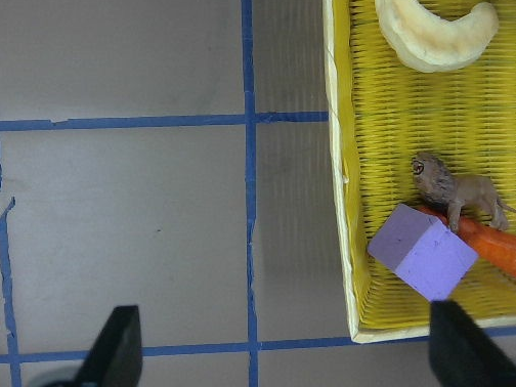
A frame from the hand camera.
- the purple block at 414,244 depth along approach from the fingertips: 24.5 centimetres.
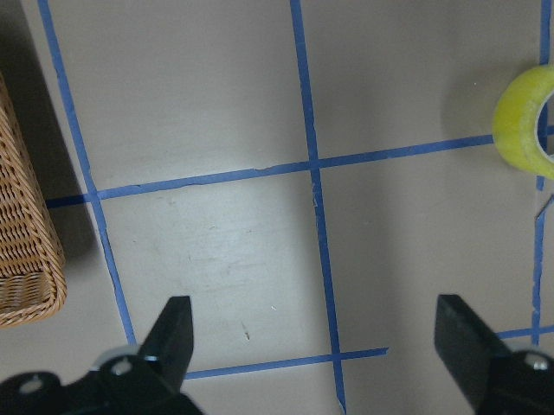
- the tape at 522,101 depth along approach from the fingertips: 24.1 centimetres.
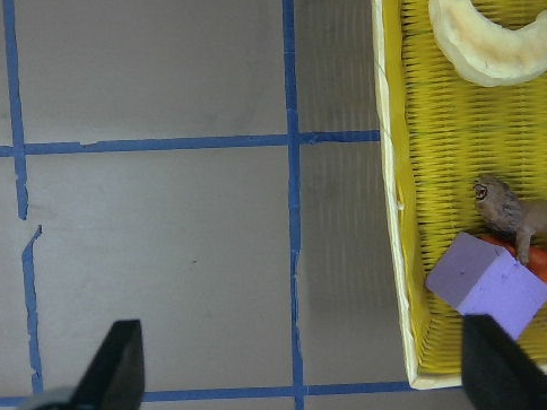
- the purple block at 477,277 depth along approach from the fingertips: 24.1 centimetres.
